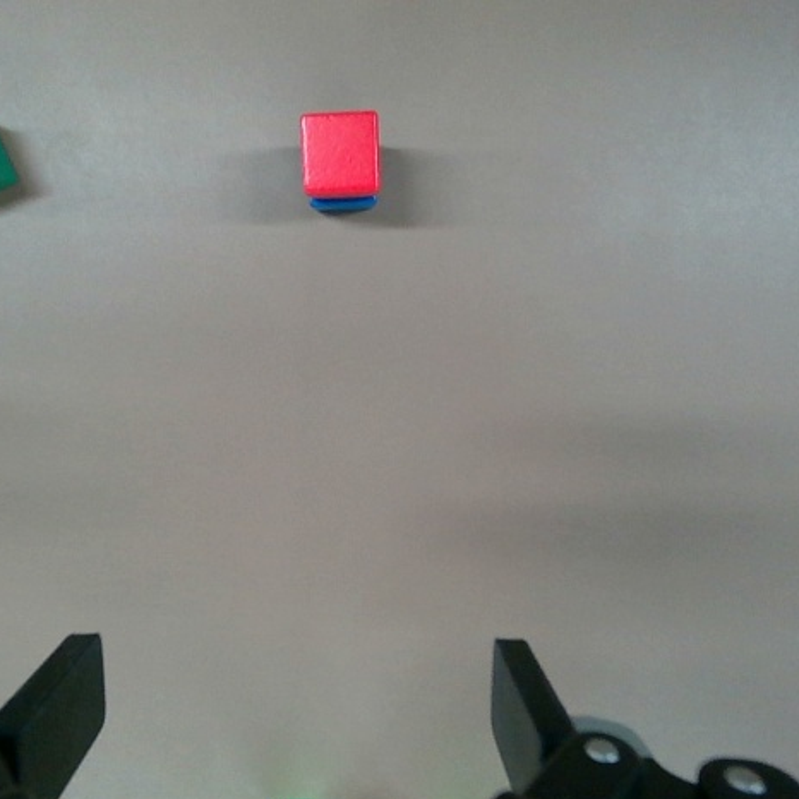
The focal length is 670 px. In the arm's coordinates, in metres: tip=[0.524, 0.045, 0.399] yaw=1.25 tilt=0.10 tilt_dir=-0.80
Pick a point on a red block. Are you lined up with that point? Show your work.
Red block: at (338, 138)
Where the gripper would land: (352, 388)
Gap right in the image ≈ -0.004 m
Gap up in the image ≈ 0.178 m
Image right, in the arm's axes = (cos(yaw), sin(yaw)) = (cos(1.25), sin(1.25)) = (0.315, 0.949)
Image up, in the arm's axes = (-sin(yaw), cos(yaw)) = (-0.949, 0.315)
Move = gap right × image right + gap up × image up = -0.004 × (0.315, 0.949) + 0.178 × (-0.949, 0.315) = (-0.170, 0.052) m
Target = tip + move = (0.524, 0.045) + (-0.170, 0.052) = (0.354, 0.097) m
Length of the move = √((-0.170)² + 0.052²) = 0.178 m
Lined up (within 0.02 m)? 0.178 ≥ 0.02, so no
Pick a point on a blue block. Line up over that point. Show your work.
Blue block: at (323, 204)
Where the gripper would land: (352, 388)
Gap right in the image ≈ -0.018 m
Gap up in the image ≈ 0.143 m
Image right, in the arm's axes = (cos(yaw), sin(yaw)) = (cos(1.25), sin(1.25)) = (0.315, 0.949)
Image up, in the arm's axes = (-sin(yaw), cos(yaw)) = (-0.949, 0.315)
Move = gap right × image right + gap up × image up = -0.018 × (0.315, 0.949) + 0.143 × (-0.949, 0.315) = (-0.141, 0.028) m
Target = tip + move = (0.524, 0.045) + (-0.141, 0.028) = (0.383, 0.073) m
Length of the move = √((-0.141)² + 0.028²) = 0.144 m
Lined up already (within 0.02 m)? 0.144 ≥ 0.02, so no
